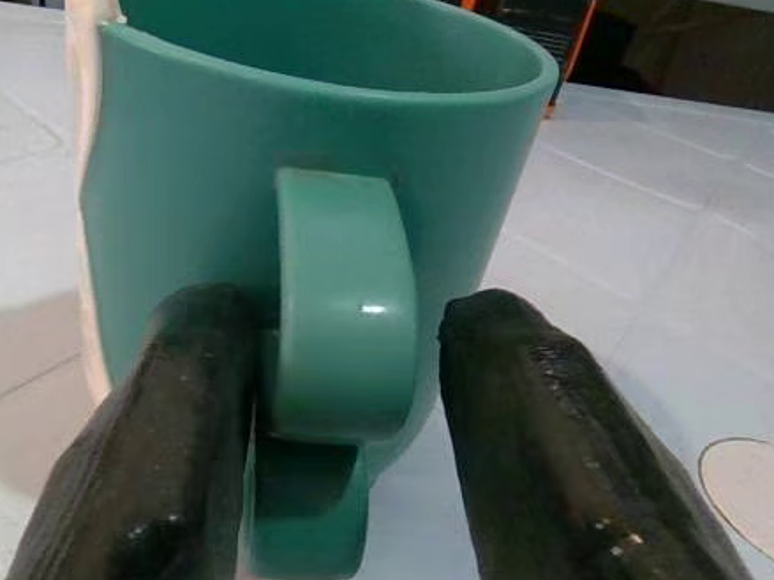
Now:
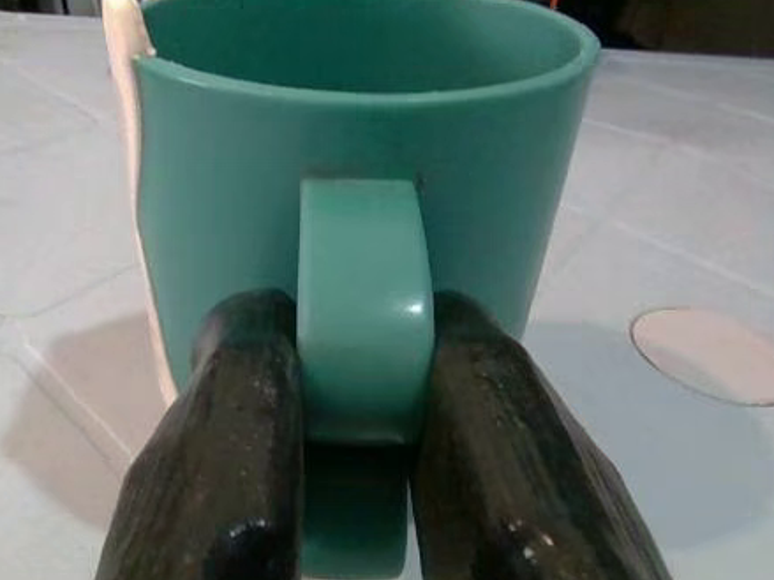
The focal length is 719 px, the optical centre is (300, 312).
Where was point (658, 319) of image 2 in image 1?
[729, 454]
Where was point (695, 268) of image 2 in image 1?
[757, 381]
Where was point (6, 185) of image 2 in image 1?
out of view
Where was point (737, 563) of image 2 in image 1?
out of view
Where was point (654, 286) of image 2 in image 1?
[715, 404]
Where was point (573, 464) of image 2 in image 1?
on the gripper
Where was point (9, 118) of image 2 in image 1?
out of view
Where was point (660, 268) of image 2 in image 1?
[718, 379]
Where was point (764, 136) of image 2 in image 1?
out of view
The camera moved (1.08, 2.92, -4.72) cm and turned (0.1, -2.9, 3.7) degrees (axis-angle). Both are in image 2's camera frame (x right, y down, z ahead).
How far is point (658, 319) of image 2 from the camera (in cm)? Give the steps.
Match in image 1: (729, 454)
Lens distortion: small
Corrected for the turn = (729, 454) rotated by (-0.1, 2.9, -3.7) degrees = (789, 430)
Disparity in x = 789 - 658 = 131 px
Pixels from centre = 789 - 300 = 489 px
Depth = (focal length * move right - pixels from centre * move ahead) / disparity = (719 * 1.08 - 489 * (-4.72)) / 131 = (776.52 - (-2308.08)) / 131 = 3084.6 / 131 = 23.5 cm
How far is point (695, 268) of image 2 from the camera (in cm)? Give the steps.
Match in image 1: (757, 381)
Lens distortion: small
Corrected for the turn = (757, 381) rotated by (-0.1, 2.9, -3.7) degrees = (814, 353)
Disparity in x = 814 - 695 = 119 px
Pixels from centre = 814 - 300 = 514 px
Depth = (focal length * move right - pixels from centre * move ahead) / disparity = (719 * 1.08 - 514 * (-4.72)) / 119 = (776.52 - (-2426.08)) / 119 = 3202.6 / 119 = 26.9 cm
